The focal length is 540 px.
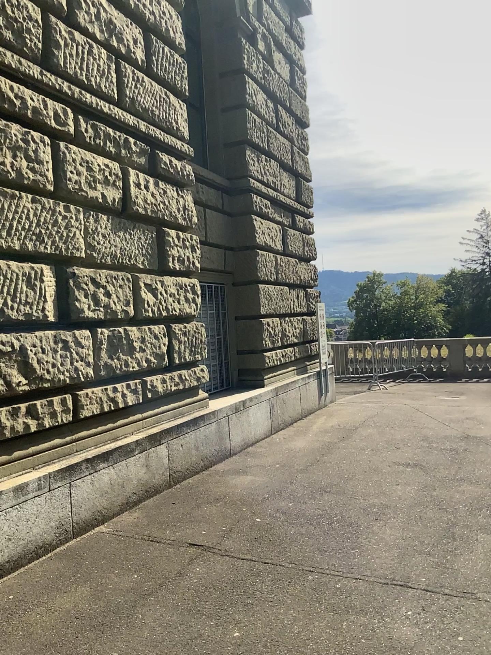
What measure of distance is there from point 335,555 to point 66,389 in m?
2.32

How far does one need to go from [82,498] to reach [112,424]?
79 cm

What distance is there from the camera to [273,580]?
10.7 feet

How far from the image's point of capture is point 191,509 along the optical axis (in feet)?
14.6

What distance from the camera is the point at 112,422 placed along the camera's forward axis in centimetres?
478

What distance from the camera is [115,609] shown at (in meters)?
3.00

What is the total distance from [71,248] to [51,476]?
1781 millimetres

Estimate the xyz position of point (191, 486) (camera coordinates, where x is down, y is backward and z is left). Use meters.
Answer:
(1.52, -4.99, 0.48)

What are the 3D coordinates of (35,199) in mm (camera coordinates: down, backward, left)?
(-906, -4090, 1566)

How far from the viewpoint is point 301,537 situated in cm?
385

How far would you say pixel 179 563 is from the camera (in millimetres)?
3531

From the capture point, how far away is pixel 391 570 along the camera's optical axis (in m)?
3.34

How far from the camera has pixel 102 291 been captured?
4.76 meters

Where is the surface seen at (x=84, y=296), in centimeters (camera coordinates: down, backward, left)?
(-20, -455, 134)

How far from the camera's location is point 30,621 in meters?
2.90

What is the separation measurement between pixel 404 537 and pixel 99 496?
90.5 inches

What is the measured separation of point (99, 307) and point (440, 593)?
3314 millimetres
